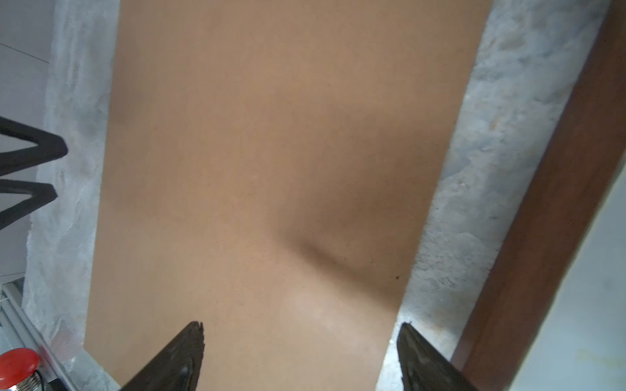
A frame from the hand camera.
What left-right and up-down translation of the end effector aligns it with the brown backing board at (x=285, y=109), leaving depth alone? left 0.9 cm, then up 7.8 cm
By how much should the gripper move forward to bring its tips level with the brown backing board at (x=285, y=109)? 9.5 cm
